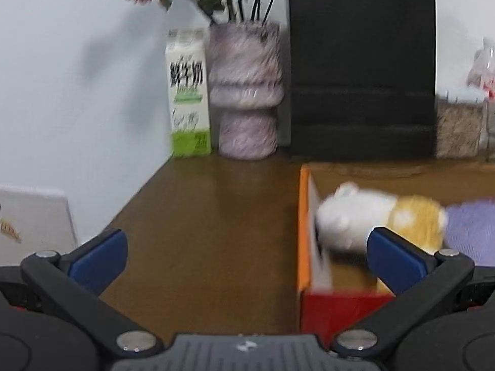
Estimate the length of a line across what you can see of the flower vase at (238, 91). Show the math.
Actual span ≈ 13.0 cm
Endpoints: (209, 91), (283, 91)
Span in pixels = 283 - 209 = 74 px
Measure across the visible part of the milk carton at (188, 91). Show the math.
Actual span ≈ 7.0 cm
Endpoints: (169, 93), (207, 91)
Span in pixels = √((207 - 169)² + (93 - 91)²) = 38 px
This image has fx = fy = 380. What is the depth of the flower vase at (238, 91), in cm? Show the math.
Depth = focal length × actual span / span in pixels = 380 × 13.0 / 74 = 66.8 cm
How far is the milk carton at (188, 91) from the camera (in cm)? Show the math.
Depth = focal length × actual span / span in pixels = 380 × 7.0 / 38 = 70.0 cm
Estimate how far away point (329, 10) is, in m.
0.596
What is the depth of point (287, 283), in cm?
33.3
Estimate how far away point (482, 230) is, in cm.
34.6
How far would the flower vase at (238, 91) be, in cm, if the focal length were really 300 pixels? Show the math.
Depth = focal length × actual span / span in pixels = 300 × 13.0 / 74 = 52.7 cm
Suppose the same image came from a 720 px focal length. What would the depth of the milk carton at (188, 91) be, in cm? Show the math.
Depth = focal length × actual span / span in pixels = 720 × 7.0 / 38 = 132.6 cm
